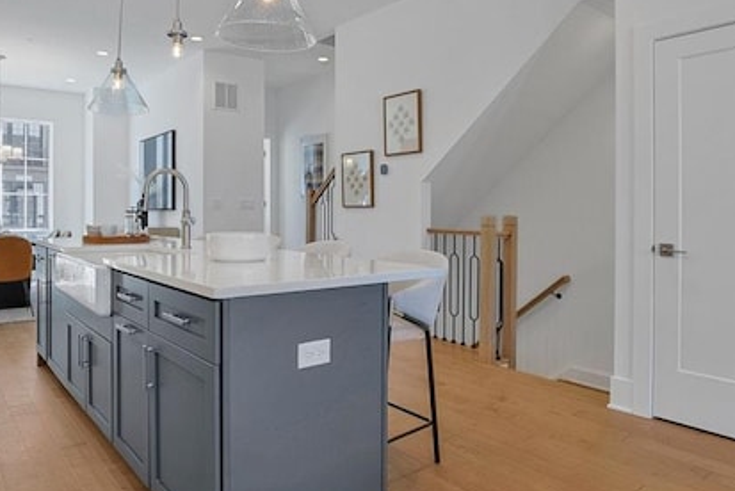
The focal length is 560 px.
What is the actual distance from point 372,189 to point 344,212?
20.1 inches

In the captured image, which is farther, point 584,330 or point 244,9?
point 584,330

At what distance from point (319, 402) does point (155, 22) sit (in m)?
4.99

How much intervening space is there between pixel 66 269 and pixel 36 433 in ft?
2.78

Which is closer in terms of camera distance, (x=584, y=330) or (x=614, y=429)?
(x=614, y=429)

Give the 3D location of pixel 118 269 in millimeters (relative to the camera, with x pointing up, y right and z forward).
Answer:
(-96, -1007, 2180)

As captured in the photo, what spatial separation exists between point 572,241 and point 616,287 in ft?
7.32

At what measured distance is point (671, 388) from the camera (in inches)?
126

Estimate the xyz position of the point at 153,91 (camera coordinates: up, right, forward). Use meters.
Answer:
(2.28, -3.17, 7.89)

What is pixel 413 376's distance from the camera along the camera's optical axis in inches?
152

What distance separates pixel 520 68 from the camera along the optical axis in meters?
4.19

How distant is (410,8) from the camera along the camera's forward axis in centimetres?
495

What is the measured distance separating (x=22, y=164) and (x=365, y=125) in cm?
623

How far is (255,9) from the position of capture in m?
2.52

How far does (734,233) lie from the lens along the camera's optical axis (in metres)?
2.94

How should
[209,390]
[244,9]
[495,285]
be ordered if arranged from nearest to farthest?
[209,390] < [244,9] < [495,285]

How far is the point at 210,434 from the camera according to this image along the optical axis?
1.62m

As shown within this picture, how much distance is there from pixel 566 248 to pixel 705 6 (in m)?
2.90

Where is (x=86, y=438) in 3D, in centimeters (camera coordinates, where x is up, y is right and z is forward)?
(-96, -141, 274)

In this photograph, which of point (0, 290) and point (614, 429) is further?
point (0, 290)

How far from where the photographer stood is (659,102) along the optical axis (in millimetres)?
3122

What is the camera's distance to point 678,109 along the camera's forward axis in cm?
306

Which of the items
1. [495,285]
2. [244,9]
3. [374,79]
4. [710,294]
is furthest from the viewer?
[374,79]
